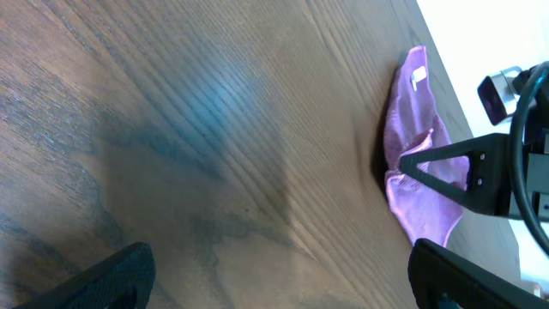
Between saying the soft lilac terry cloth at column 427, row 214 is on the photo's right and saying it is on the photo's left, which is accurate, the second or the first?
the first
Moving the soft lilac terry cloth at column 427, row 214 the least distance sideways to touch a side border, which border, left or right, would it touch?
right
